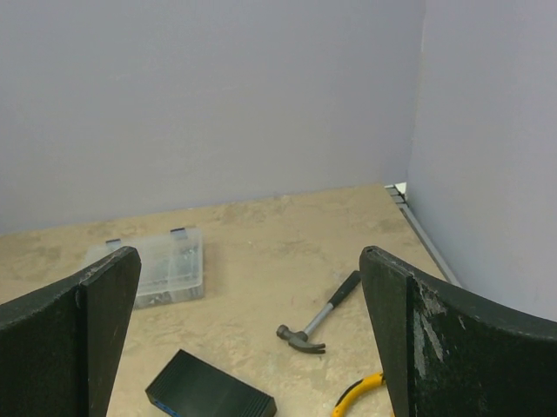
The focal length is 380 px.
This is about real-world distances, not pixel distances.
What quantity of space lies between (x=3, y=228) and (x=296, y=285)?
66.2 centimetres

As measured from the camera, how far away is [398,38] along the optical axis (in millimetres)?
654

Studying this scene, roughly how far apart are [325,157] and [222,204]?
0.232m

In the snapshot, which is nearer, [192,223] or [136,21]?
[136,21]

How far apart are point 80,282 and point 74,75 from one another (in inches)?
25.99

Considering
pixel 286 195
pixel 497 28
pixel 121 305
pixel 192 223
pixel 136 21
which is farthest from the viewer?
pixel 286 195

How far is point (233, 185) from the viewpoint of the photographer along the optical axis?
0.780m

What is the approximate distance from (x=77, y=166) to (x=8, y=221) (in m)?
0.223

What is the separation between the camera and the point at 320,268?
1.996ft

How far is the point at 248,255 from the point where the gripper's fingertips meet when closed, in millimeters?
508

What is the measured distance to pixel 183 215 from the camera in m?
0.770

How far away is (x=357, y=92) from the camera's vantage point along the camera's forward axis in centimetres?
70.0

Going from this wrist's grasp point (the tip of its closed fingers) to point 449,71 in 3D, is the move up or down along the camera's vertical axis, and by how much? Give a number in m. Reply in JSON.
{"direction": "up", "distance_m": 0.231}

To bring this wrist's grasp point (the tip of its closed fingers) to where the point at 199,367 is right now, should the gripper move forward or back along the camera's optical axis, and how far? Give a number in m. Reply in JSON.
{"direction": "forward", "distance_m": 0.300}

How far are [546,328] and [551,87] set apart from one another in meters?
0.401

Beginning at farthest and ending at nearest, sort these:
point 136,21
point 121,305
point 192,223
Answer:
point 192,223 → point 136,21 → point 121,305

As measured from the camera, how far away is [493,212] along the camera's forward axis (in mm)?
500

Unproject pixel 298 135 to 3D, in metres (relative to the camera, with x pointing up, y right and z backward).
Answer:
(0.140, 0.038, -0.735)

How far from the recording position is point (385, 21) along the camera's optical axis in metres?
0.637

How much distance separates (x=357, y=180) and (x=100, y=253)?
20.48 inches

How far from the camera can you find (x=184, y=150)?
0.728 meters

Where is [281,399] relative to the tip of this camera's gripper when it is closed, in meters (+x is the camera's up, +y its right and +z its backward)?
(-0.194, 0.015, -0.288)

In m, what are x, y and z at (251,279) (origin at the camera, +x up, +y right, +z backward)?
(-0.113, -0.045, -0.601)

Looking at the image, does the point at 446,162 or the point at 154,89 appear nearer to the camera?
the point at 446,162

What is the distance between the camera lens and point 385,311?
4.81 inches

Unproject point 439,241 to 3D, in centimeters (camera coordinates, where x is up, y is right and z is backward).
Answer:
(-5.7, 27.7, -67.2)

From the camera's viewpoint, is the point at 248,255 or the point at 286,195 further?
the point at 286,195
